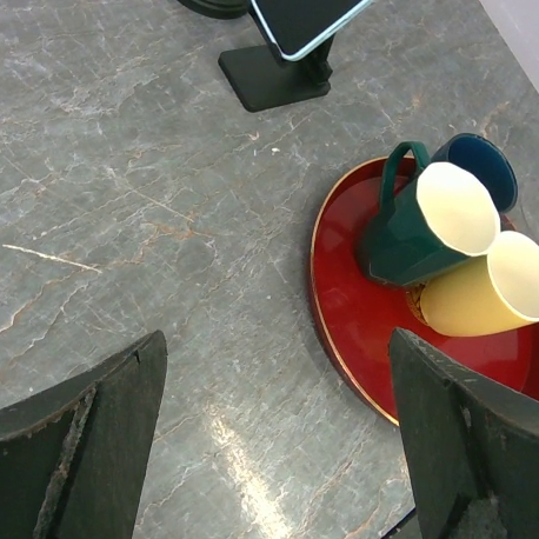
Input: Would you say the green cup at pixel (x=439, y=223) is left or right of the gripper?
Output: Right
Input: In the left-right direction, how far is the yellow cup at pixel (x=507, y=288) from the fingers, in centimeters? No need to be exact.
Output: Right 19 cm
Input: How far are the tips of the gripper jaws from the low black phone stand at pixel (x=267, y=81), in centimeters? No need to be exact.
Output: 40 cm
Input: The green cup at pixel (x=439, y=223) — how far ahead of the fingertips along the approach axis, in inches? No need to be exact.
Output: 7 in
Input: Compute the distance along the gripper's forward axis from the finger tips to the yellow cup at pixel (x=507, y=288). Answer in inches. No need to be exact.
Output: 6 in
